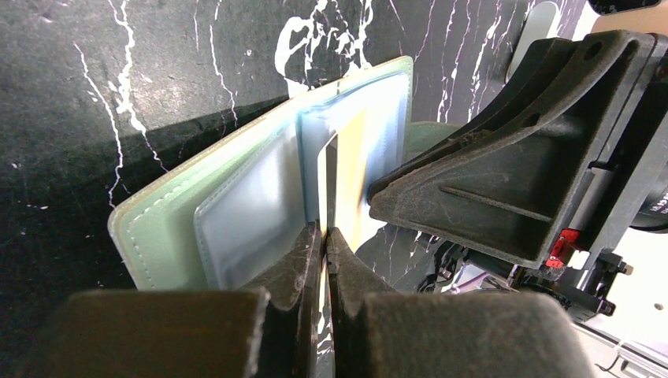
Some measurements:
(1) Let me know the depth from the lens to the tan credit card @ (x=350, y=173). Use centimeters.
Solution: roughly 15.8 centimeters
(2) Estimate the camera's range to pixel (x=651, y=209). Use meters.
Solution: roughly 0.151 meters
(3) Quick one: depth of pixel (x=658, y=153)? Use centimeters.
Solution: roughly 13.0 centimeters
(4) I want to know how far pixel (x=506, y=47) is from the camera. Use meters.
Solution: roughly 0.286 meters
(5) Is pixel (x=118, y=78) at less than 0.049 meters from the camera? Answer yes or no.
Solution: no
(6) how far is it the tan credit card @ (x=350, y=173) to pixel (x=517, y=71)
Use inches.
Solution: roughly 4.2 inches
